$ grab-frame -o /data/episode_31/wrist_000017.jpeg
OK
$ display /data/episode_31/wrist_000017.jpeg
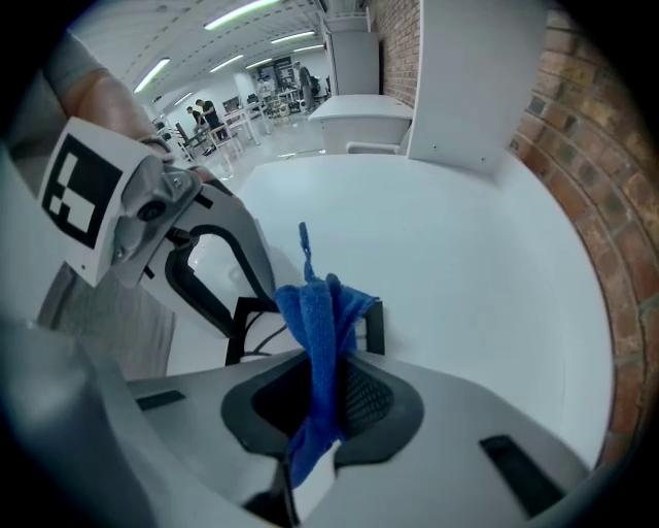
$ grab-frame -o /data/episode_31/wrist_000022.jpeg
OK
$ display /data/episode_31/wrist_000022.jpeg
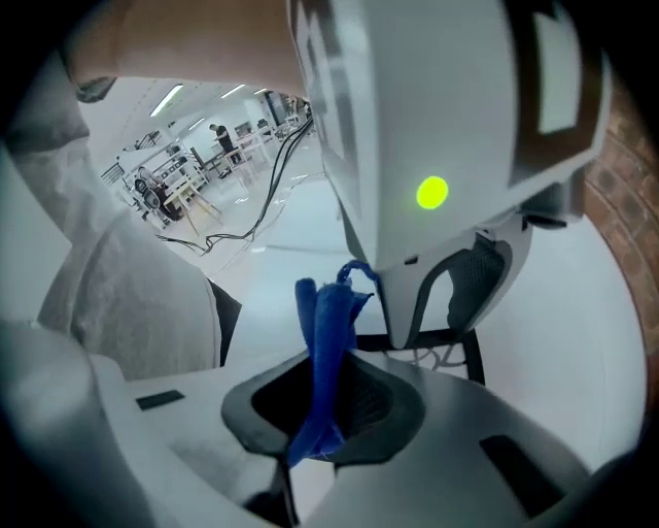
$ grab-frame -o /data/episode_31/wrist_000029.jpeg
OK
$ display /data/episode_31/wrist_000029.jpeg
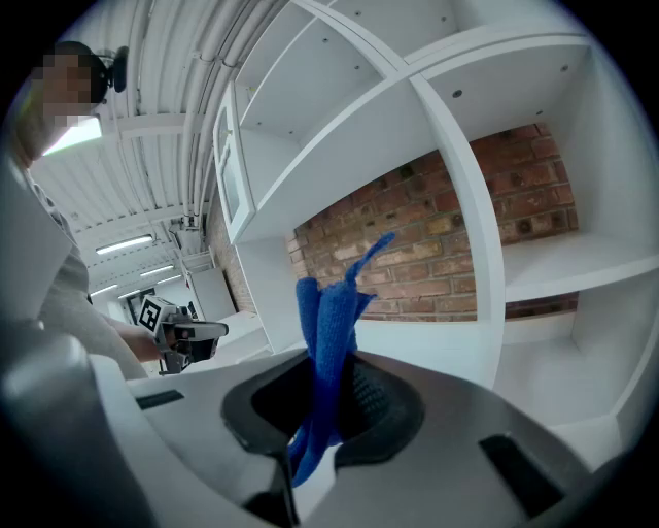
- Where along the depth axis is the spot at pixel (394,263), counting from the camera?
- The depth is 47.9 cm.
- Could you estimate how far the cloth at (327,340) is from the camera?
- Roughly 8.5 cm.
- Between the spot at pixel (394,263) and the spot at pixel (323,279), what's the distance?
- About 34.6 cm.
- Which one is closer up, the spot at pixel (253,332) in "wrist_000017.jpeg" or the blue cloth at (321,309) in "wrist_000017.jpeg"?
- The blue cloth at (321,309) in "wrist_000017.jpeg", by the look of it.
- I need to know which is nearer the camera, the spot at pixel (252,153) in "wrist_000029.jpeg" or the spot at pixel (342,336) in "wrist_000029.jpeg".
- The spot at pixel (342,336) in "wrist_000029.jpeg", by the look of it.
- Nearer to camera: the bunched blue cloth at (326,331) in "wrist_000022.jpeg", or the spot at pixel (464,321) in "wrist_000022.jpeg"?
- The bunched blue cloth at (326,331) in "wrist_000022.jpeg" is closer to the camera.
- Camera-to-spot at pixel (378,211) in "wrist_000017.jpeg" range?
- About 20.9 cm.
